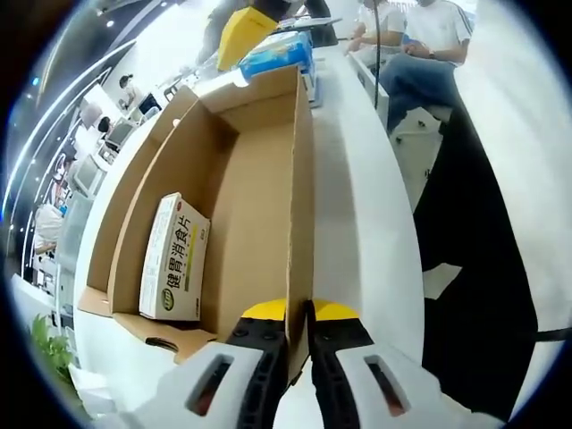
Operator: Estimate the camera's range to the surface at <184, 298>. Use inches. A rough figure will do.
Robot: It's about 6 in away.
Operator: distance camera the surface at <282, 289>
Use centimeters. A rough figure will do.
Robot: Maybe 16 cm.
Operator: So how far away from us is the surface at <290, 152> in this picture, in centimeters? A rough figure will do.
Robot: The surface at <290, 152> sits about 23 cm away.
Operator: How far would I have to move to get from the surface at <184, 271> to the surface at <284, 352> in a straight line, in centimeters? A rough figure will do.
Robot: I get 13 cm.
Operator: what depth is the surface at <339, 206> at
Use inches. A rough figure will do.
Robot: Roughly 7 in.
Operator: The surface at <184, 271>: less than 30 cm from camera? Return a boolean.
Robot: True
